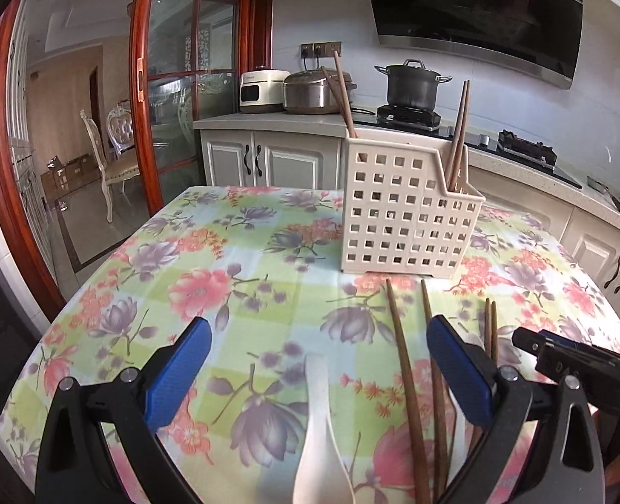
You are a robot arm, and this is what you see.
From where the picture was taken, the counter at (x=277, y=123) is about eighty-four centimetres away.
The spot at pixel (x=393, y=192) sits twenty-three centimetres from the camera.
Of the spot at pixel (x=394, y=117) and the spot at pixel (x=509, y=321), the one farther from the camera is the spot at pixel (x=394, y=117).
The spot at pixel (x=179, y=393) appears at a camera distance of eight centimetres.
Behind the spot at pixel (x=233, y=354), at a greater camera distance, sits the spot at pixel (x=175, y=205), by twenty-five centimetres.
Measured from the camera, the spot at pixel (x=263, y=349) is twenty-one centimetres away.
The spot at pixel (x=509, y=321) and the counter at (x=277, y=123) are eighty-eight centimetres apart.
